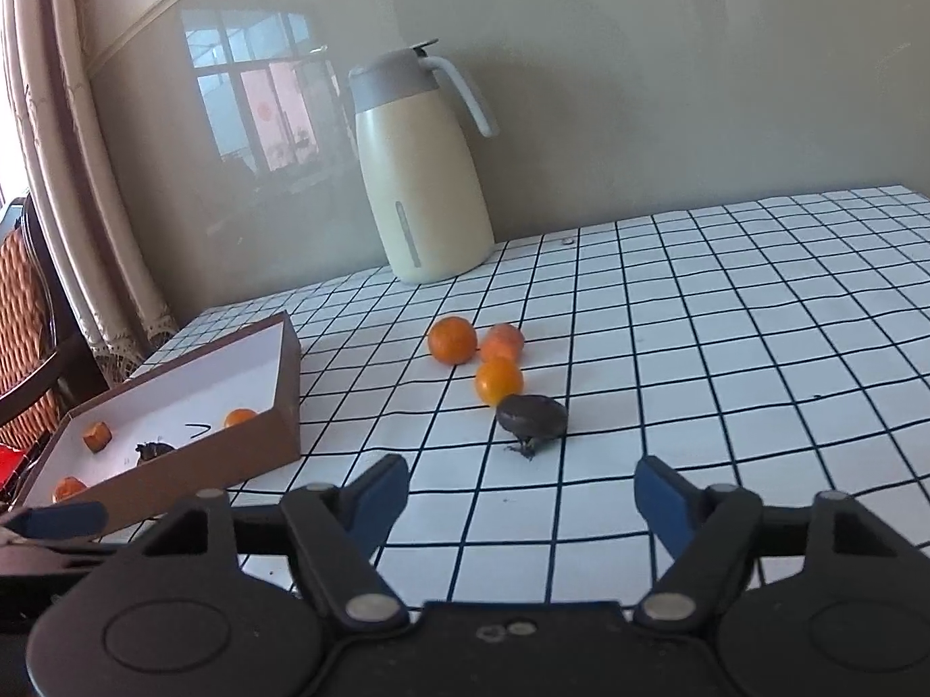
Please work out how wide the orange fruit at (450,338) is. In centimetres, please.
3.9 cm

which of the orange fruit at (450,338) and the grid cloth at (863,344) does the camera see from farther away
The orange fruit

